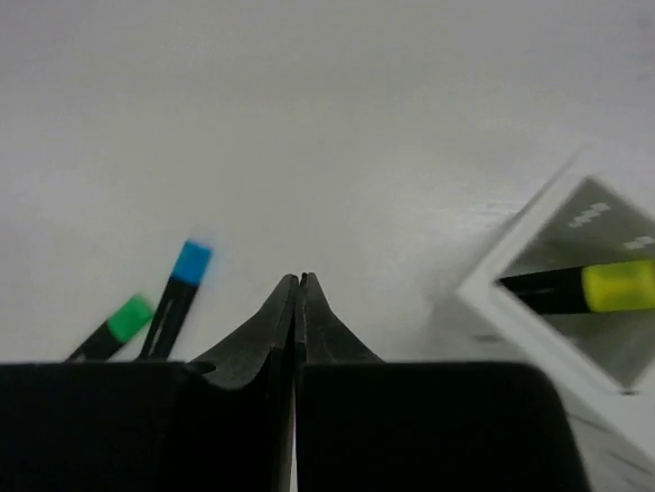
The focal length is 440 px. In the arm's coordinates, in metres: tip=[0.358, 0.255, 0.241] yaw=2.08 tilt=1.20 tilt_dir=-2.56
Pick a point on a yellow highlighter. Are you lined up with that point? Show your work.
Yellow highlighter: at (632, 285)
Going straight down, the gripper lands at: (363, 332)
Error right in the image: about 0.155 m
Error up in the image: about 0.012 m
Image right, in the arm's axes = (cos(yaw), sin(yaw)) = (cos(2.08), sin(2.08)) = (-0.487, 0.873)
Image up, in the arm's axes = (-sin(yaw), cos(yaw)) = (-0.873, -0.487)
Move = error right * image right + error up * image up = 0.155 * (-0.487, 0.873) + 0.012 * (-0.873, -0.487) = (-0.086, 0.129) m
Target = tip + move = (0.358, 0.255) + (-0.086, 0.129) = (0.272, 0.384) m
Distance to move = sqrt((-0.086)^2 + 0.129^2) = 0.155 m
Lined up (within 0.02 m)? 0.155 >= 0.02, so no
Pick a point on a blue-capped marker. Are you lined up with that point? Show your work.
Blue-capped marker: at (188, 270)
Going straight down, the gripper lands at: (363, 332)
Error right in the image: about -0.140 m
Error up in the image: about 0.053 m
Image right, in the arm's axes = (cos(yaw), sin(yaw)) = (cos(2.08), sin(2.08)) = (-0.487, 0.873)
Image up, in the arm's axes = (-sin(yaw), cos(yaw)) = (-0.873, -0.487)
Move = error right * image right + error up * image up = -0.140 * (-0.487, 0.873) + 0.053 * (-0.873, -0.487) = (0.022, -0.148) m
Target = tip + move = (0.358, 0.255) + (0.022, -0.148) = (0.380, 0.107) m
Distance to move = sqrt(0.022^2 + (-0.148)^2) = 0.150 m
Lined up (within 0.02 m)? 0.150 >= 0.02, so no
